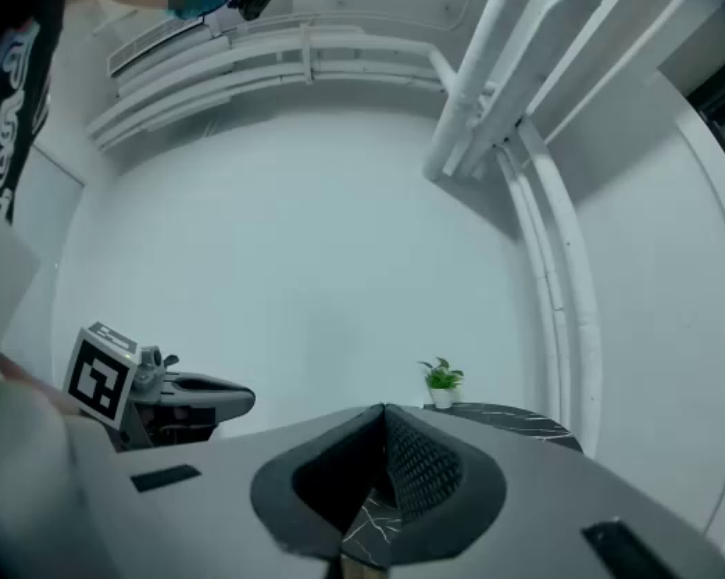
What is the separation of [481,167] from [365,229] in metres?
0.883

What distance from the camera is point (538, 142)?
2.094ft

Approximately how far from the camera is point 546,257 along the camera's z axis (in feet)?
2.244

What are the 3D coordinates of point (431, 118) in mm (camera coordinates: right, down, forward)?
(493, -1341, 1340)

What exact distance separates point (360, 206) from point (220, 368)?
3.676 feet

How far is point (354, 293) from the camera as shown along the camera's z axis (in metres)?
1.012

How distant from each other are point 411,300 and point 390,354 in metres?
0.285

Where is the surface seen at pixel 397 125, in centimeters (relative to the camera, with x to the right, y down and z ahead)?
(22.5, -118.8, 130.1)

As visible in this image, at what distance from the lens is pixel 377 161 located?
120.7 cm

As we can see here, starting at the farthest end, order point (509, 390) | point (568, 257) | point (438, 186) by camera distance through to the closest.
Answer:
point (438, 186) → point (509, 390) → point (568, 257)

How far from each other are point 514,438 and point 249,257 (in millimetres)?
1213

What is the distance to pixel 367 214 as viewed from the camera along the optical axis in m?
1.115

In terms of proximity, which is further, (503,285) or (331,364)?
(503,285)

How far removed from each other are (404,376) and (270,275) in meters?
0.830

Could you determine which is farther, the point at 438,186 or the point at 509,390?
the point at 438,186

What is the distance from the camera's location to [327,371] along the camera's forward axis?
924 millimetres

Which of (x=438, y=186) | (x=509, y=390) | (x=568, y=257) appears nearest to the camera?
(x=568, y=257)

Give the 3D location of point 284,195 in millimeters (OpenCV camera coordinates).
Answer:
(-453, -541, 1139)

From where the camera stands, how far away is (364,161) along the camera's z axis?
3.951ft

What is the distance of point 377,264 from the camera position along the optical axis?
1049mm

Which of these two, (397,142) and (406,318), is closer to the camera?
(406,318)

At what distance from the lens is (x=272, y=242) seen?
3.515 ft

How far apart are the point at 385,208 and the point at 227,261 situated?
0.904 metres
